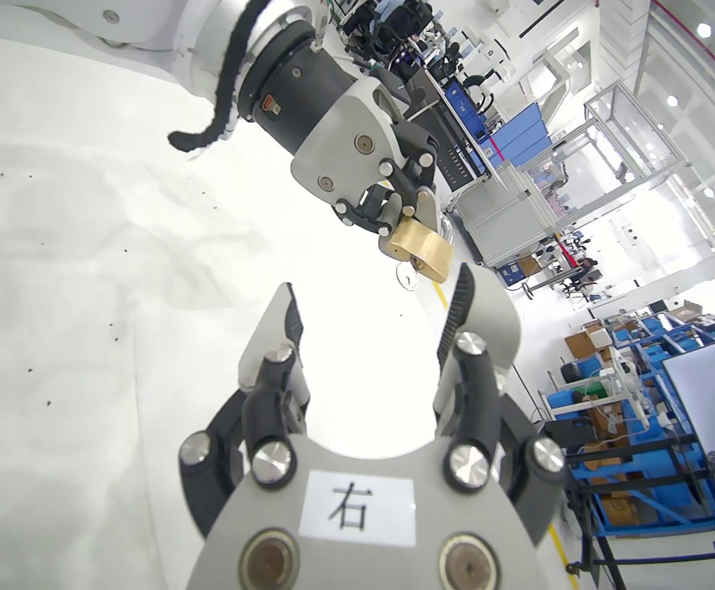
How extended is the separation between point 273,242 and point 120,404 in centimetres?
24.5

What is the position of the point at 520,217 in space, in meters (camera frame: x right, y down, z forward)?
(1.818, -0.658, 2.916)

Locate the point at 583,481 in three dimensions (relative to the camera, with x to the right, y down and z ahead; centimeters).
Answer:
(185.6, 168.3, 197.7)

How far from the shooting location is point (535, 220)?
282.5 centimetres

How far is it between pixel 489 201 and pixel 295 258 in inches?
129.64

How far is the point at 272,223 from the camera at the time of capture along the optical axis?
39.2 centimetres

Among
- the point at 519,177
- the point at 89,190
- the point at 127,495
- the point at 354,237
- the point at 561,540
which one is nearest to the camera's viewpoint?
the point at 127,495

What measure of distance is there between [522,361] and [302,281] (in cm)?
312.8

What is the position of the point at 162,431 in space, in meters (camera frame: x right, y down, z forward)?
(-0.161, 0.128, 0.207)

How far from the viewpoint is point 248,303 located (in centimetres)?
31.1

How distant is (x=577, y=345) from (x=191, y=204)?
6.06 metres

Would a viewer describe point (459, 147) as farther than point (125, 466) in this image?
Yes

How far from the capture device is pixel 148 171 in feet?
1.00

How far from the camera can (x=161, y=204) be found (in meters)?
0.30

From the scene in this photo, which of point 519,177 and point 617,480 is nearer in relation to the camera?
point 617,480

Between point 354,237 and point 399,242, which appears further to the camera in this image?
point 354,237

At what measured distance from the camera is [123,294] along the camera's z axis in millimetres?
236

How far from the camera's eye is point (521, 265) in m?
3.56

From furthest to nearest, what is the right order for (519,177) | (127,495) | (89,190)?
(519,177) > (89,190) > (127,495)

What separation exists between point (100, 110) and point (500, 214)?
11.230 ft

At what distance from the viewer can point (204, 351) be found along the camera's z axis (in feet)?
0.84

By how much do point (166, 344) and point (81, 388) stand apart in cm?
6.8

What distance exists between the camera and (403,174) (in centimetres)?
16.2
